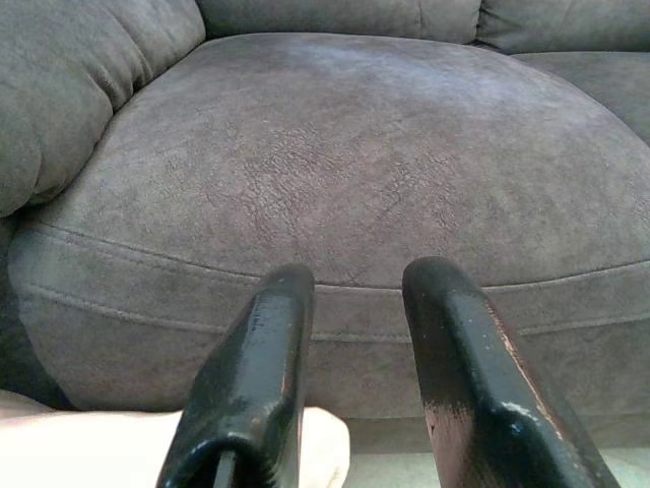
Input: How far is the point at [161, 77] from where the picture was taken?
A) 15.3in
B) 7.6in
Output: A
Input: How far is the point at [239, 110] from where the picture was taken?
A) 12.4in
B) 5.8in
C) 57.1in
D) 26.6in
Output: A
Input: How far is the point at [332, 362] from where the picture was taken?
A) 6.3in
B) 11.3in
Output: B
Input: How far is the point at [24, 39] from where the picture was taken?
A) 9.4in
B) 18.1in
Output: A
